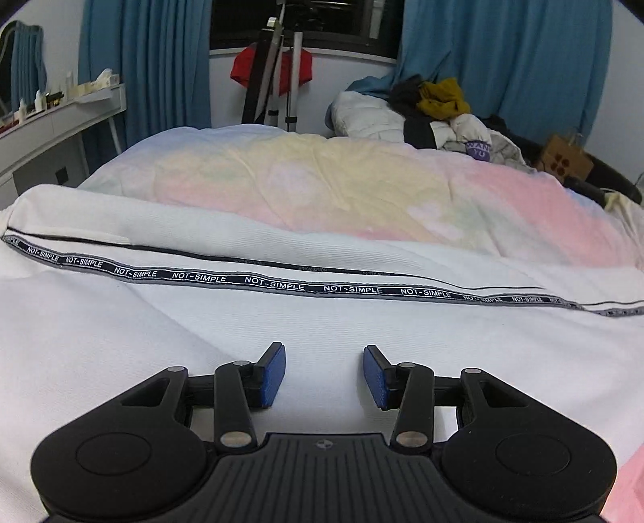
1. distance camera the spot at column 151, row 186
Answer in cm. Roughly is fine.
About 33 cm from the camera.
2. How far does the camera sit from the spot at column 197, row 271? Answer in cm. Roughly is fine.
The spot at column 197, row 271 sits about 21 cm away.
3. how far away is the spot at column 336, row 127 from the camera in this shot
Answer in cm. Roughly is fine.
120 cm, roughly.
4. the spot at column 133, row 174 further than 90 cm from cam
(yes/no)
No
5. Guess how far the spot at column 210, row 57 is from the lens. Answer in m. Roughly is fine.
1.30 m.
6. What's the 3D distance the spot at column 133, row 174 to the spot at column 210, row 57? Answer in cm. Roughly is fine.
Approximately 152 cm.
